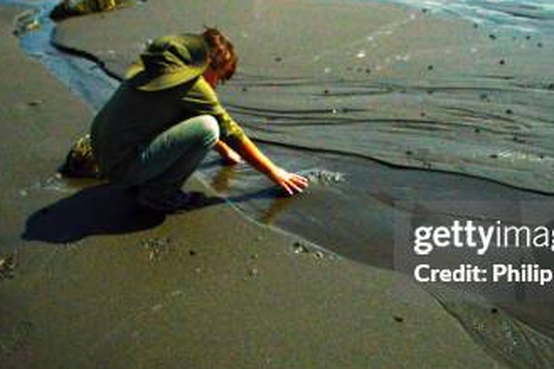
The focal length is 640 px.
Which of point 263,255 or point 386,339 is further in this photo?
point 263,255

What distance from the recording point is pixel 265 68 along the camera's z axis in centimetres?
734

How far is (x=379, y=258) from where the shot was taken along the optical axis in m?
4.27

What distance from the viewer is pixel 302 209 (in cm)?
480

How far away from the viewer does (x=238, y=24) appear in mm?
8677

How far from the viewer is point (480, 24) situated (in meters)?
7.99

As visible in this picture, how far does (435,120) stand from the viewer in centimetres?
588

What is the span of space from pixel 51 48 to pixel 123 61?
1.32 meters

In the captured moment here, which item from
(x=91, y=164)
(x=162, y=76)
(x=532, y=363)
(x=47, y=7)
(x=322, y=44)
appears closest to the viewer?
(x=532, y=363)

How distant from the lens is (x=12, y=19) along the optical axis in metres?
9.53

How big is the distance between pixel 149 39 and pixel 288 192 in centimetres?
436

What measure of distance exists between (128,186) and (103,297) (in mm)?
951

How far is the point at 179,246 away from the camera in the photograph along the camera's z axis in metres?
4.45

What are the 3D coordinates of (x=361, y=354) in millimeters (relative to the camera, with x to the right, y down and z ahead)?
(451, 899, 3470)

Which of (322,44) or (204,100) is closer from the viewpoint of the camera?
(204,100)

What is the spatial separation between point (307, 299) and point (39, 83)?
15.6 ft

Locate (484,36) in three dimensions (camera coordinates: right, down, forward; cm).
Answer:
(252, -180, 760)

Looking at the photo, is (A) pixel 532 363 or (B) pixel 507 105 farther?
(B) pixel 507 105

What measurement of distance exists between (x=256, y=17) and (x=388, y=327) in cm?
616

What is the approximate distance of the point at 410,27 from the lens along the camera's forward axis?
317 inches

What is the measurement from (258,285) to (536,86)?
3.86 m

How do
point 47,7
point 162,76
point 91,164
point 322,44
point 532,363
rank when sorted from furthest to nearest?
point 47,7 > point 322,44 > point 91,164 > point 162,76 > point 532,363

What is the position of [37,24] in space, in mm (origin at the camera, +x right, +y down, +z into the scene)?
(-3480, -2341, 9345)
